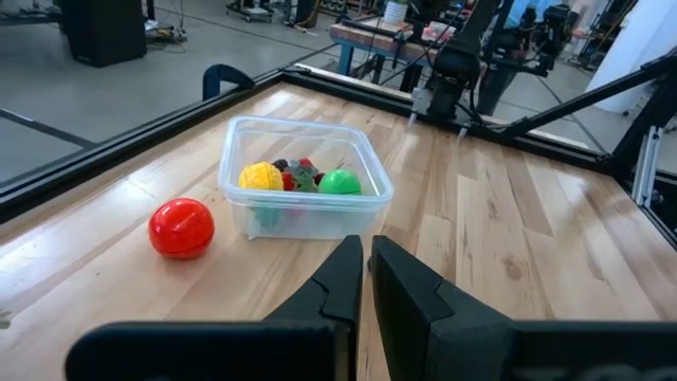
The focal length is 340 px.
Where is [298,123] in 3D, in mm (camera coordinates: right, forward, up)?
(-53, 427, 88)

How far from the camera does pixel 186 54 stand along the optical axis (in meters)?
3.533

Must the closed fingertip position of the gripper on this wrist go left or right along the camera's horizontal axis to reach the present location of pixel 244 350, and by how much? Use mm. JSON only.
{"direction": "left", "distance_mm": 20}

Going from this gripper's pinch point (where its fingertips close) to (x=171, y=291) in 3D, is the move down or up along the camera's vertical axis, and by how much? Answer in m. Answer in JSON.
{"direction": "down", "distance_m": 0.058}

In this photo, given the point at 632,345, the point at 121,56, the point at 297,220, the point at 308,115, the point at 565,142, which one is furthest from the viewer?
the point at 121,56

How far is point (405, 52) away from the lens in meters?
1.627

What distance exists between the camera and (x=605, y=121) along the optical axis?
3.443 m

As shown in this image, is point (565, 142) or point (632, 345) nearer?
point (632, 345)

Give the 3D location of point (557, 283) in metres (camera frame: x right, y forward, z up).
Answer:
(0.235, 0.368, -0.097)

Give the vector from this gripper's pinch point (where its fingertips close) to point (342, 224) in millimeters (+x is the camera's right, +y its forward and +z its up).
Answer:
(-9, 223, -11)

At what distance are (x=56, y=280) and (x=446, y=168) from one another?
0.499 meters

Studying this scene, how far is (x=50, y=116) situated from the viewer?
82.03 inches

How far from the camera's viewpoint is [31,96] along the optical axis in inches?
88.09

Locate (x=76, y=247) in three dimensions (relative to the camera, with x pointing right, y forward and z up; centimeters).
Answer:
(-22.3, 28.6, -4.5)

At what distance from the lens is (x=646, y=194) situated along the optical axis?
1.887 feet

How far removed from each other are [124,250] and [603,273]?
0.508 metres

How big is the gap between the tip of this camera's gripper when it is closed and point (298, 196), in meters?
0.192

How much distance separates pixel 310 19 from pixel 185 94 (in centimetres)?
284.4

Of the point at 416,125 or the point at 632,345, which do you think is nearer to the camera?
the point at 632,345

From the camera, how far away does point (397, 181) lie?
488mm

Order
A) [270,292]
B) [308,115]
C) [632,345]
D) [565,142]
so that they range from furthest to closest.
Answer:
1. [565,142]
2. [308,115]
3. [270,292]
4. [632,345]

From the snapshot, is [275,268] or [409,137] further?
[409,137]

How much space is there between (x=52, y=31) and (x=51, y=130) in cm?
222.4

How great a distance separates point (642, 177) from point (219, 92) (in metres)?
0.771

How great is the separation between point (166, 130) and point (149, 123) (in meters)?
0.024

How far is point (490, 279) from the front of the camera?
35.2cm

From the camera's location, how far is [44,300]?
24.2 cm
